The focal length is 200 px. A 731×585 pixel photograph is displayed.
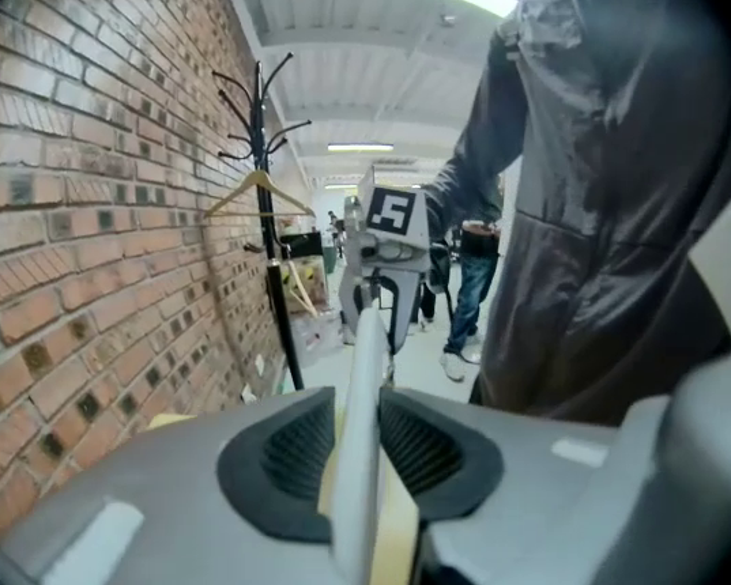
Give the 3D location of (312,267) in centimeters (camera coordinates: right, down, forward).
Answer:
(-36.1, -17.3, 136.1)

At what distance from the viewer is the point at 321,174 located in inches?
151.24

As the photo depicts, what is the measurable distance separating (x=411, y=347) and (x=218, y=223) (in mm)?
1755

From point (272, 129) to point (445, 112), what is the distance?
2.63 meters

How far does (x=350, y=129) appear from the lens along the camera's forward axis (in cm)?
283.9

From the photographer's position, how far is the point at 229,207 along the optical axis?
814 millimetres

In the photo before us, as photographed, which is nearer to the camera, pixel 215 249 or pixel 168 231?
pixel 168 231

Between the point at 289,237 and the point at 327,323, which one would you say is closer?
the point at 327,323

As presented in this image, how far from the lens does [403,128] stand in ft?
9.41

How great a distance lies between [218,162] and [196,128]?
19.9 cm

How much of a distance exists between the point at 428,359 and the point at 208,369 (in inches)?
63.16

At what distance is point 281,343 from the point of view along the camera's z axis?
4.959 ft

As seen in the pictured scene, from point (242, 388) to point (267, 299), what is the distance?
2.202 ft

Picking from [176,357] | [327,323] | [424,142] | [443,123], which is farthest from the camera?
[424,142]

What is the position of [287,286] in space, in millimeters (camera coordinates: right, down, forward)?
(-527, -42, 1333)

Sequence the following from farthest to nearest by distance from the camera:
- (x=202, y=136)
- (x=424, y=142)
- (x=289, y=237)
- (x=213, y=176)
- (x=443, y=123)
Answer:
(x=424, y=142) → (x=443, y=123) → (x=289, y=237) → (x=213, y=176) → (x=202, y=136)

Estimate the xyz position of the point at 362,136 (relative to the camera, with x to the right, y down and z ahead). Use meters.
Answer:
(-0.016, -2.778, 3.128)

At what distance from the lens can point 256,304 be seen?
111.3cm

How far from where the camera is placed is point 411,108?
2.42m

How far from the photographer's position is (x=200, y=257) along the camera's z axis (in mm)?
586

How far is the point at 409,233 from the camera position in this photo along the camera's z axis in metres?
0.22

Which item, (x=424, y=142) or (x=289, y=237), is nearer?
(x=289, y=237)

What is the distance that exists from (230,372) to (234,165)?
1002 millimetres
